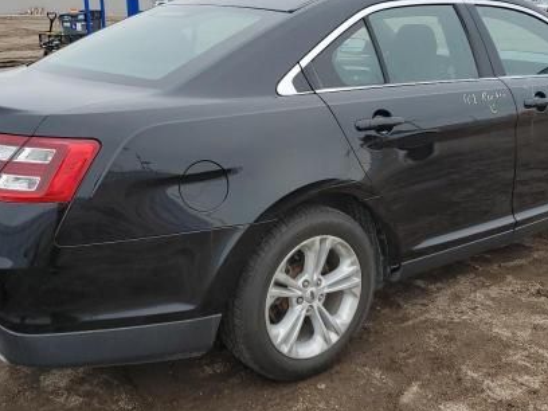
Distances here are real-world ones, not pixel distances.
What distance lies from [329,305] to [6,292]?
1.38m

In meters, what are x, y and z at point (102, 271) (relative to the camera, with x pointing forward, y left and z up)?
(2.43, 0.58, -0.23)

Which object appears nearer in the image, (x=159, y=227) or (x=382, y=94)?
(x=159, y=227)

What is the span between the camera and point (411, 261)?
3.39 meters

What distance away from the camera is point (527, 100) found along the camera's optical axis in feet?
12.5

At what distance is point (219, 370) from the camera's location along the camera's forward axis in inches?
124

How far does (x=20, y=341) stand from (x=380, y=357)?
1596 millimetres

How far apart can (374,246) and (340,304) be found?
0.31 metres

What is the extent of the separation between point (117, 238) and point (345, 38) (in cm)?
138

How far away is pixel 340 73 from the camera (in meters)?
3.06

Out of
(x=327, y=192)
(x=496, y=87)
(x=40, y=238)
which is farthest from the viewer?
(x=496, y=87)

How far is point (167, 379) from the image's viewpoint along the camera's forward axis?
10.1 feet

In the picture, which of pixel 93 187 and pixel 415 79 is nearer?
pixel 93 187

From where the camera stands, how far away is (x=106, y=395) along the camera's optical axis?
2957 millimetres

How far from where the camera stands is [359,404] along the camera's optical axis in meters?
2.90

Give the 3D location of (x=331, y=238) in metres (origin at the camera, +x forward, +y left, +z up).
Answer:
(2.95, -0.24, -0.14)

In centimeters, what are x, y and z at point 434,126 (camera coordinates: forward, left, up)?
(330, -75, 37)

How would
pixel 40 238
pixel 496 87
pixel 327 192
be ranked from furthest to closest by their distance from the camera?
pixel 496 87
pixel 327 192
pixel 40 238

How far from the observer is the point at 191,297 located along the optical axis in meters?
2.59

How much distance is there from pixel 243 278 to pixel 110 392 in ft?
2.62

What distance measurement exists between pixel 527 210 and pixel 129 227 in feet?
7.97

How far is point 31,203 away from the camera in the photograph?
7.63ft

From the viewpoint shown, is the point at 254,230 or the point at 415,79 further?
the point at 415,79
